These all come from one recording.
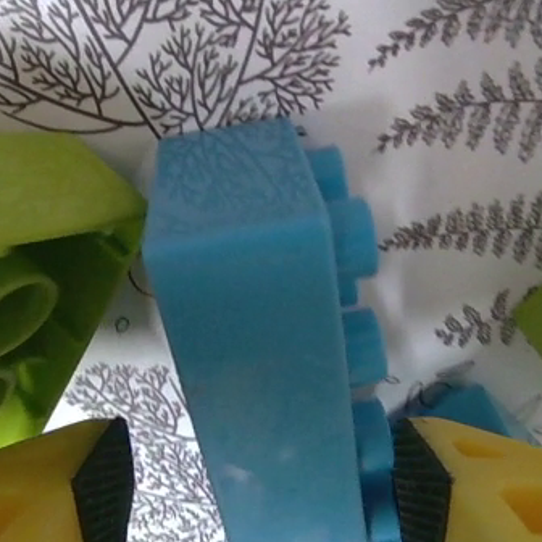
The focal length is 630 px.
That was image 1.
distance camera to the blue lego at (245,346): 6.8 centimeters
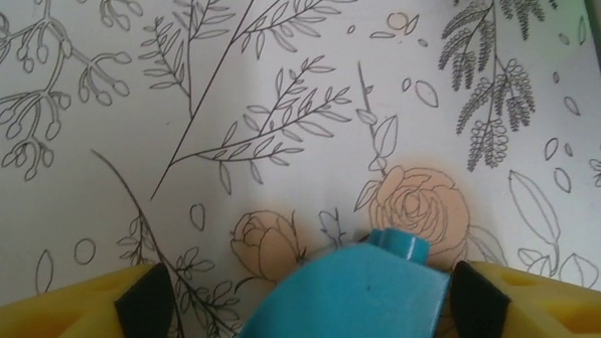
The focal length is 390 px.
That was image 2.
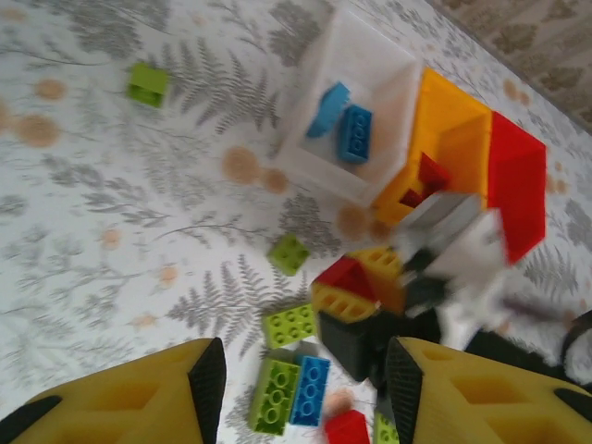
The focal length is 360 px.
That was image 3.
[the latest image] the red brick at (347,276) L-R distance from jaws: Right by 3.1 centimeters
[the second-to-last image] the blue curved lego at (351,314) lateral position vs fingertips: Right by 0.6 centimeters
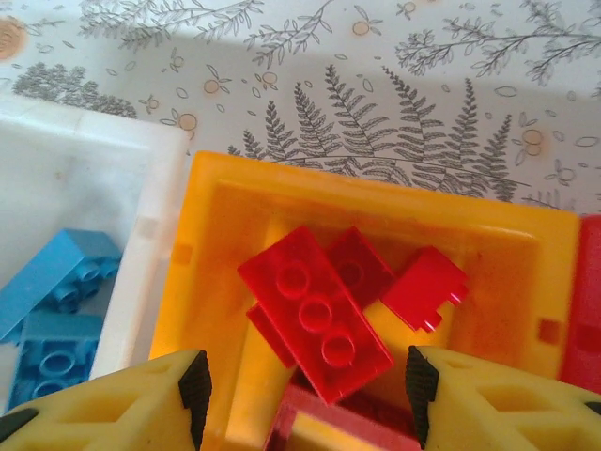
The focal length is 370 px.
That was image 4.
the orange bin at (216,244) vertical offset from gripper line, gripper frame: Up by 1.2 centimeters
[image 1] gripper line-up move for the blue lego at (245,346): Left by 0.2 centimeters; up by 3.0 centimeters
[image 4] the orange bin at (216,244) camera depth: 12.7 centimeters
